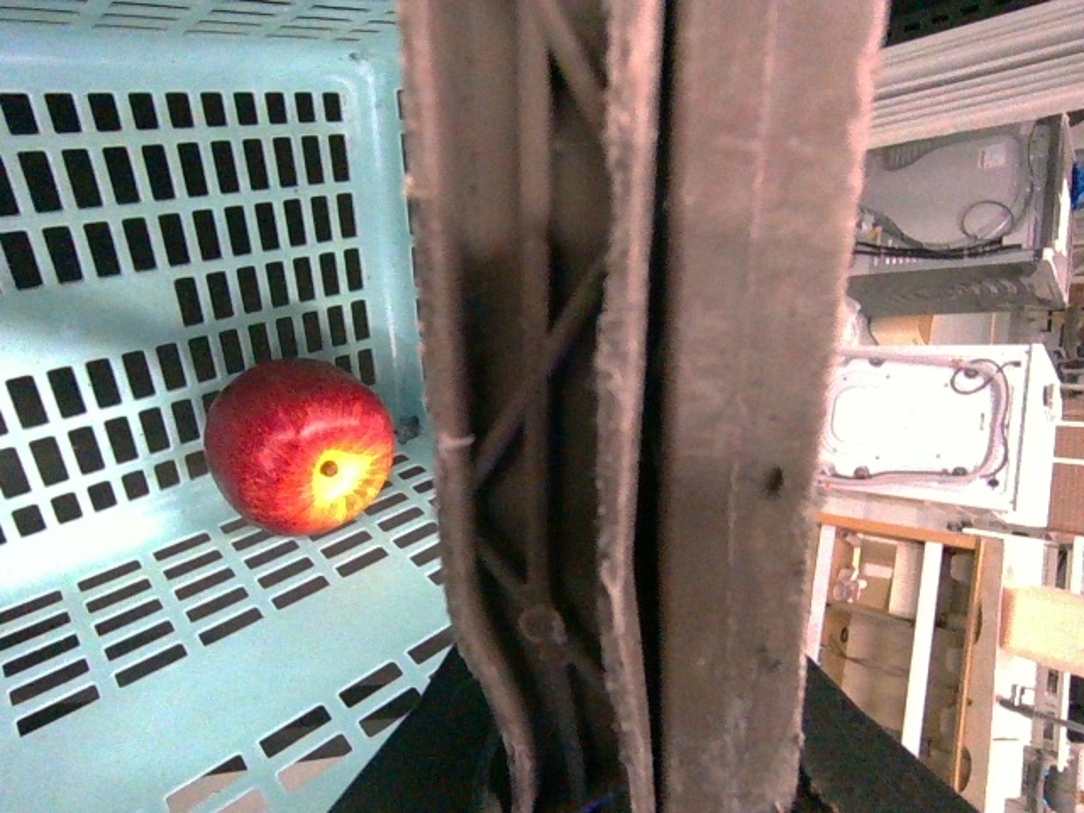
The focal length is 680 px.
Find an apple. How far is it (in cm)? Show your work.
Location: (302, 444)
Endpoints: (220, 395), (374, 497)
Apparent size = sqrt((374 - 220)**2 + (497 - 395)**2) = 185 px
Physical size ~ 7.1 cm
Distance = focal length * physical size / apparent size = 680 * 7.1 / 185 = 26.1 cm
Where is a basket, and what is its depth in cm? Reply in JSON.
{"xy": [204, 204], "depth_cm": 26.8}
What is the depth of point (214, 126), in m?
0.261
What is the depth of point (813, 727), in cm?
7.0
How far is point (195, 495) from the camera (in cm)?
30.4
